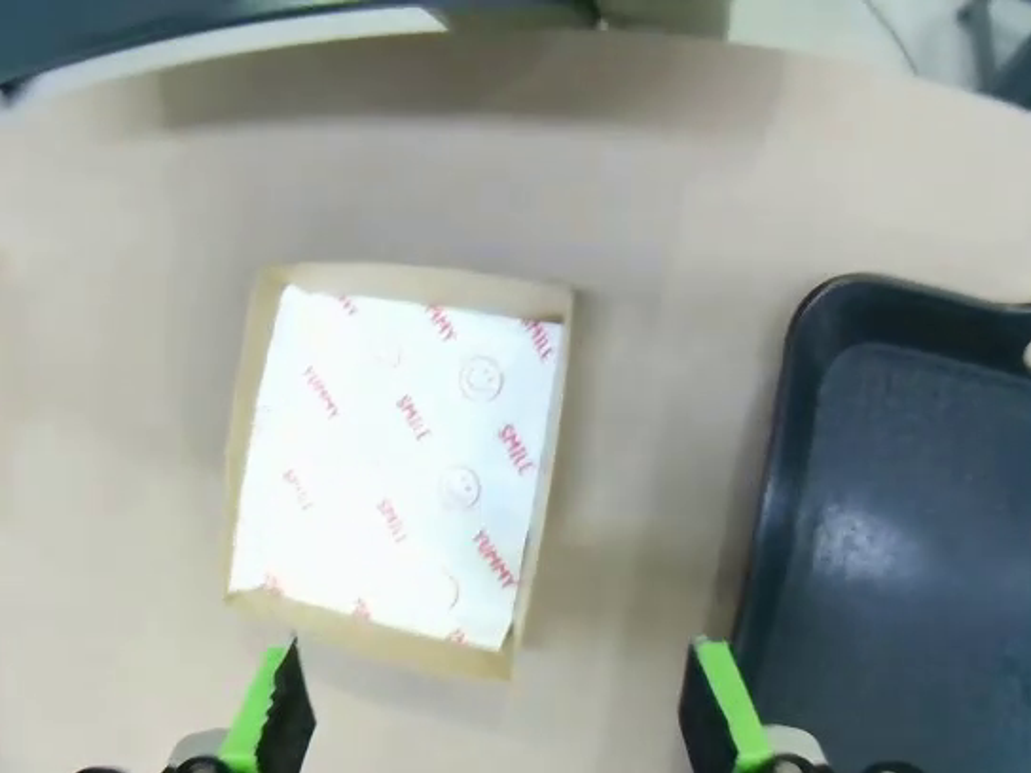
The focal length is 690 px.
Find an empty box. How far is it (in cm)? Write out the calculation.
Position in the image: (395, 457)
Opposite edges: (362, 651), (418, 268)
Size in the image = √((418 − 362)² + (651 − 268)²) = 387 px
Physical size ≈ 15.6 cm
Depth = focal length × physical size / size in the image = 690 × 15.6 / 387 = 27.8 cm
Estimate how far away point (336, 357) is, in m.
0.287
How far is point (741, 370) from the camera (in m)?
0.242
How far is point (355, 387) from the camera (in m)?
0.286
